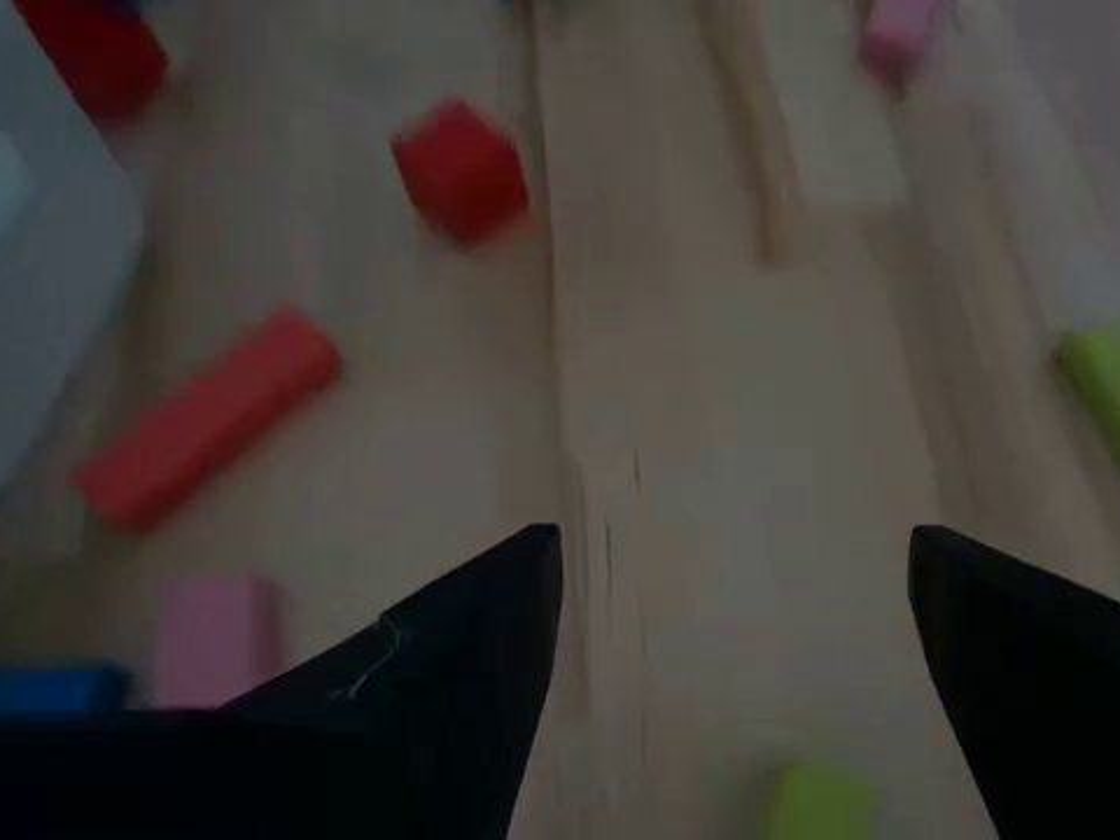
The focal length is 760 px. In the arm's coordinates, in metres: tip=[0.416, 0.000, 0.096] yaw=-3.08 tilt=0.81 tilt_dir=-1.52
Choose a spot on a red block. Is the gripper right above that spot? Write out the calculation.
Red block: at (192, 432)
Going straight down, the gripper lands at: (703, 666)
Gap right in the picture ≈ -0.146 m
Gap up in the picture ≈ 0.060 m
Picture right, in the arm's axes = (cos(yaw), sin(yaw)) = (cos(-3.08), sin(-3.08)) = (-0.998, -0.062)
Picture up, in the arm's axes = (-sin(yaw), cos(yaw)) = (0.062, -0.998)
Move = gap right × picture right + gap up × picture up = -0.146 × (-0.998, -0.062) + 0.060 × (0.062, -0.998) = (0.149, -0.051) m
New position = tip + move = (0.416, 0.000) + (0.149, -0.051) = (0.565, -0.051) m
Length of the move = √(0.149² + (-0.051)²) = 0.157 m
Lined up (within 0.02 m)? 0.157 ≥ 0.02, so no
